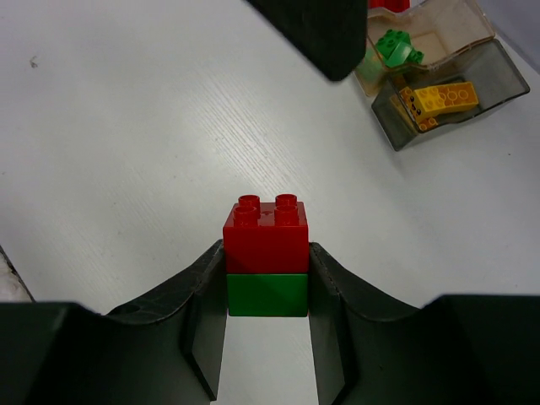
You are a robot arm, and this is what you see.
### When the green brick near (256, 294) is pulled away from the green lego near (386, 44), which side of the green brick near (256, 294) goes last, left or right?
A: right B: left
A

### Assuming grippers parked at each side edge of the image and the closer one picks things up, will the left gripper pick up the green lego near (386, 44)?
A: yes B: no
B

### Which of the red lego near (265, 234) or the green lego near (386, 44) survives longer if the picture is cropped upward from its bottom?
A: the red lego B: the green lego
B

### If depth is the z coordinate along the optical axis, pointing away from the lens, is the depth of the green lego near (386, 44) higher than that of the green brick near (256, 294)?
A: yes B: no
A

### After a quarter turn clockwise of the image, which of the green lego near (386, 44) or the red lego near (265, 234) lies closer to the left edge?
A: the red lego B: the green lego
A

